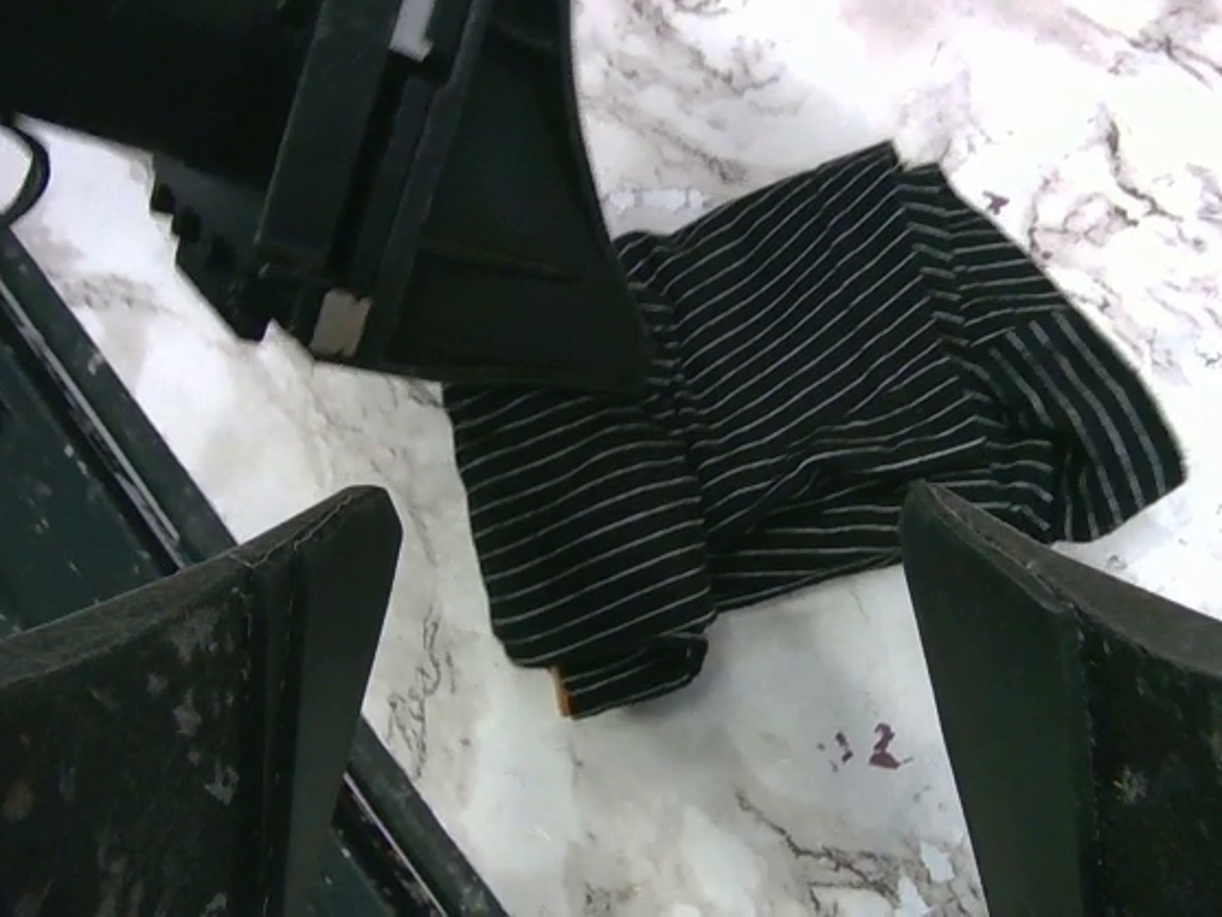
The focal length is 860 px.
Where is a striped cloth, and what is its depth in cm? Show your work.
Position in the image: (861, 345)
Edge pixels: (473, 525), (1074, 310)
Apparent span = √((1074 − 473)² + (525 − 310)²) = 638 px
True span ≈ 14.3 cm
Distance = focal length × true span ÷ apparent span = 860 × 14.3 ÷ 638 = 19.3 cm
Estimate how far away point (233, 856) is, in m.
0.095
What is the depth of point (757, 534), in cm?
20.4
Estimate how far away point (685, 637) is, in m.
0.184
